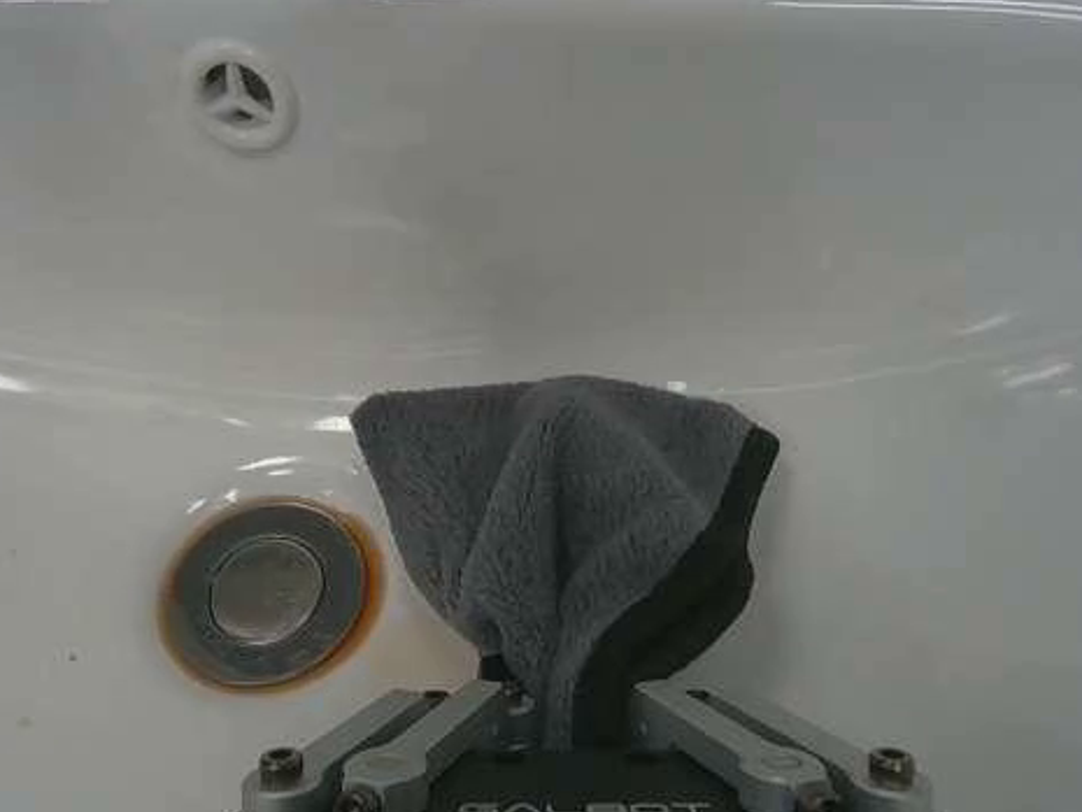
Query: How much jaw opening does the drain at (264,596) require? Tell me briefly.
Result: Approximately 5.9 cm.
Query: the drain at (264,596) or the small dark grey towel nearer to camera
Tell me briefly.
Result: The small dark grey towel is closer to the camera.
